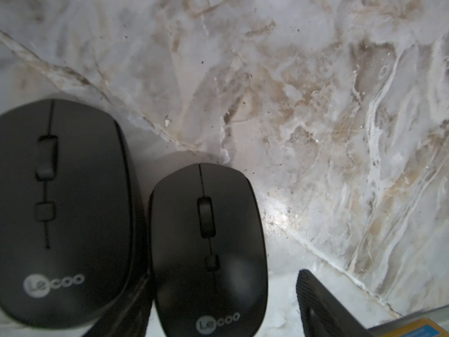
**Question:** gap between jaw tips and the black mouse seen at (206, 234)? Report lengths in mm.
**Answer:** 26 millimeters in a straight line.

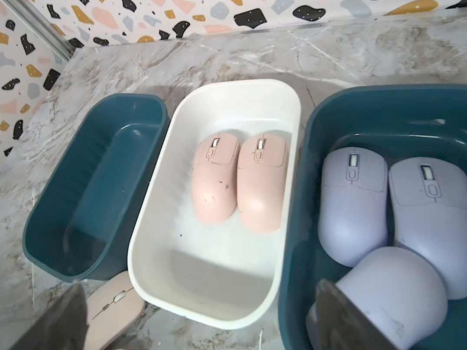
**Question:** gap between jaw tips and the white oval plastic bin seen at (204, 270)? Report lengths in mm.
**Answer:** 252 millimeters in a straight line.

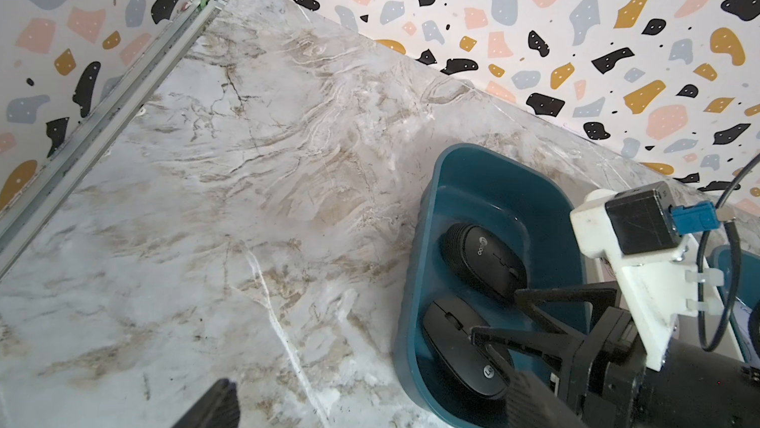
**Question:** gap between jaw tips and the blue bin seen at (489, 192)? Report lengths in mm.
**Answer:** 328 millimeters in a straight line.

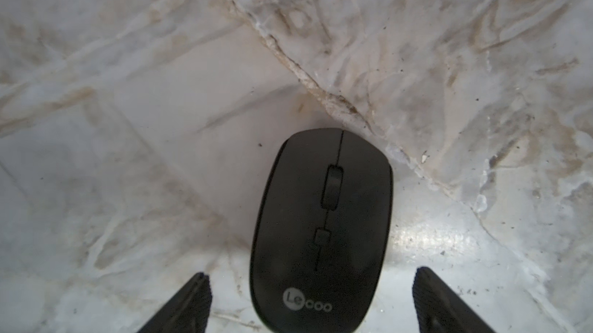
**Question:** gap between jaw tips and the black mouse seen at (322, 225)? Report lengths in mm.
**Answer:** 21 millimeters in a straight line.

